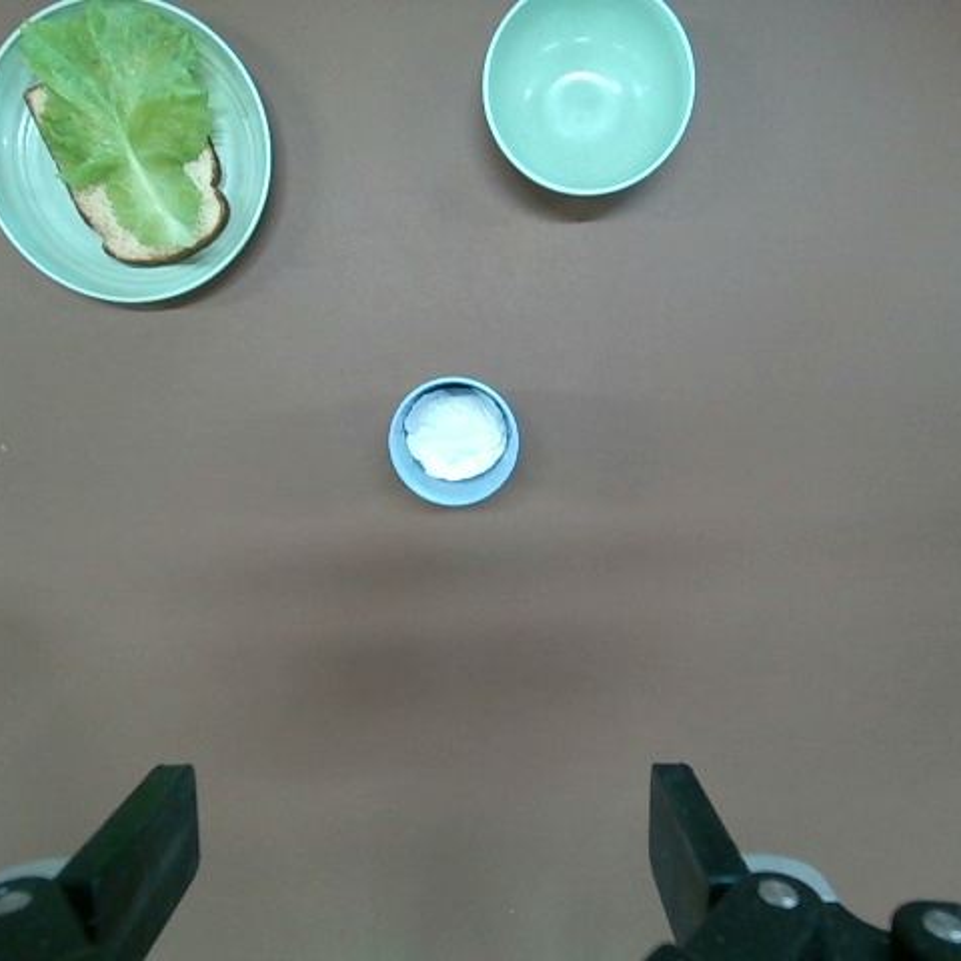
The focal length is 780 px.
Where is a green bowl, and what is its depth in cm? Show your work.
Position in the image: (585, 79)
Opposite edges: (483, 98), (693, 98)
Apparent size = 693 - 483 = 210 px
True size: about 13.4 cm
Depth = focal length * true size / apparent size = 780 * 13.4 / 210 = 49.8 cm
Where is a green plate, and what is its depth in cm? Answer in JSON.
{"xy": [31, 201], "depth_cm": 53.2}
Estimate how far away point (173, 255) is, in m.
0.54
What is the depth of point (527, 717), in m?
0.61
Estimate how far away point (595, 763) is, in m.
0.62
